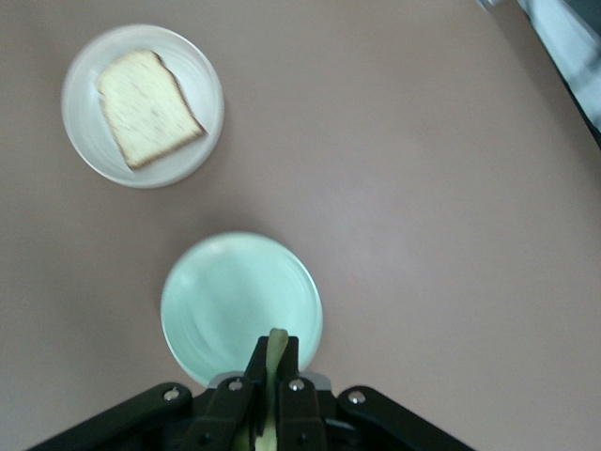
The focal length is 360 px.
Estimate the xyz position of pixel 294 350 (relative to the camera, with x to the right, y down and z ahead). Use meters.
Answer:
(-0.003, 0.049, 0.145)

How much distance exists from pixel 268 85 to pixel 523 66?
12.97 inches

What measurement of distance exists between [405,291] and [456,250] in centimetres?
8.5

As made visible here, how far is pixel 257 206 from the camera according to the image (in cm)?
47.1

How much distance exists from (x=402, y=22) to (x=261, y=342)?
465mm

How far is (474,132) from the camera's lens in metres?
0.465

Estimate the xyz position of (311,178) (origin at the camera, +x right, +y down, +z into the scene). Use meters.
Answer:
(0.011, -0.062, 0.470)

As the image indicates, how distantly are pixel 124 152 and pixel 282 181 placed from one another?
20.3 cm

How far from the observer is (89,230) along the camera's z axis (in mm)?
476

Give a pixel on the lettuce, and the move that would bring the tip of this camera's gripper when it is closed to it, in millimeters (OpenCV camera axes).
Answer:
(272, 375), offset (0, -6, -31)

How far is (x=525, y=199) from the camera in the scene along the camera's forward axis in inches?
18.28

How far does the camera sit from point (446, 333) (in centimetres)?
46.8

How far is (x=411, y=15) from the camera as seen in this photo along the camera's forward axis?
46.4 centimetres

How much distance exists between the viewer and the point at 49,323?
18.84 inches

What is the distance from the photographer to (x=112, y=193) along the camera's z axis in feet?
1.557
